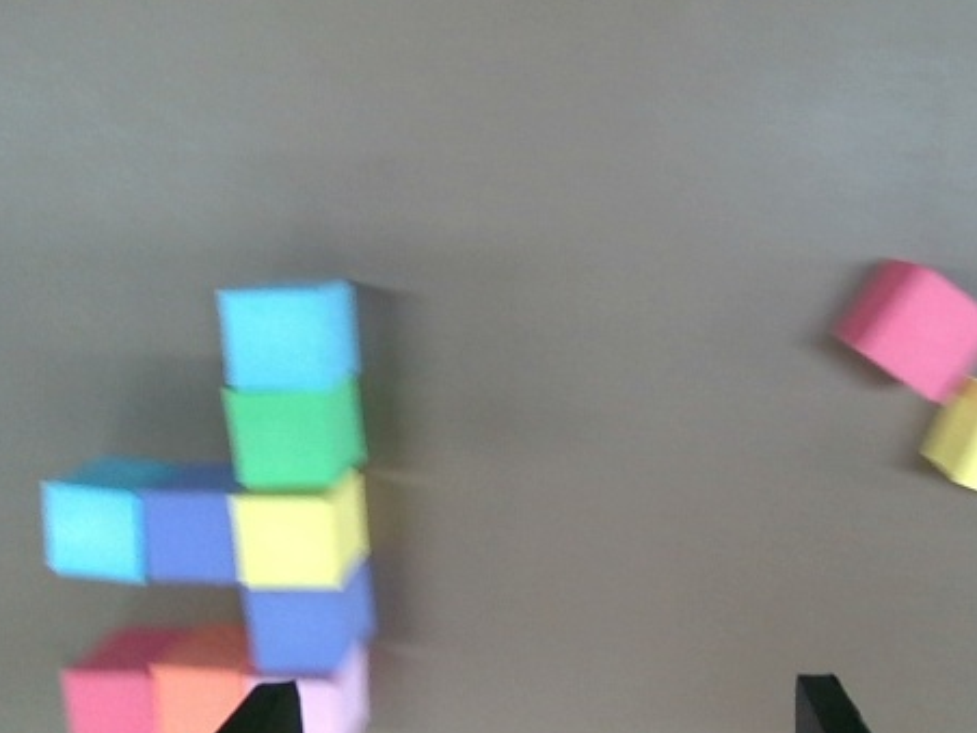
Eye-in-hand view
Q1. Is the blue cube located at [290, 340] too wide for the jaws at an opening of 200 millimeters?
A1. No.

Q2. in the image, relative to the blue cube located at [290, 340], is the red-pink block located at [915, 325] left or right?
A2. Right.

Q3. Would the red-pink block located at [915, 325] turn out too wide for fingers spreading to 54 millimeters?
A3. Yes.

